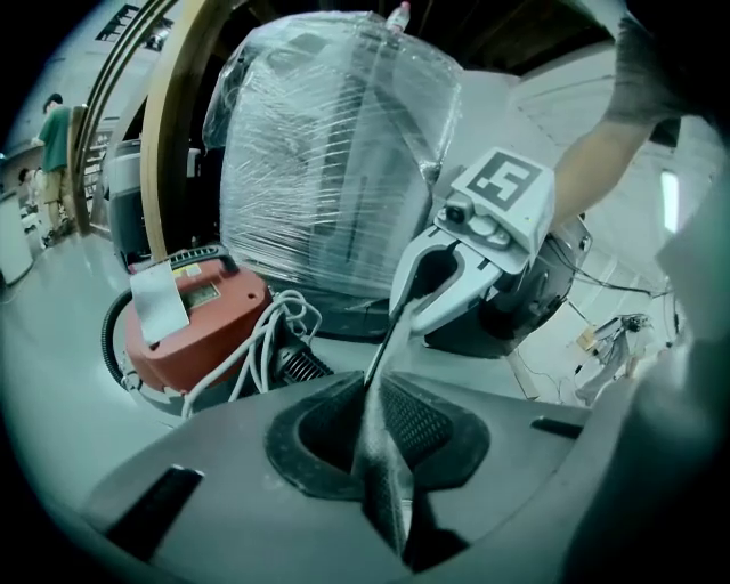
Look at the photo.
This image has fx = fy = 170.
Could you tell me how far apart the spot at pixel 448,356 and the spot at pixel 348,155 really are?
Straight line: 965 mm.
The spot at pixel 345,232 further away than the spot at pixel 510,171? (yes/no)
Yes.
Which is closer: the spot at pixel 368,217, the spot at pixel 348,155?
The spot at pixel 348,155, it seems.
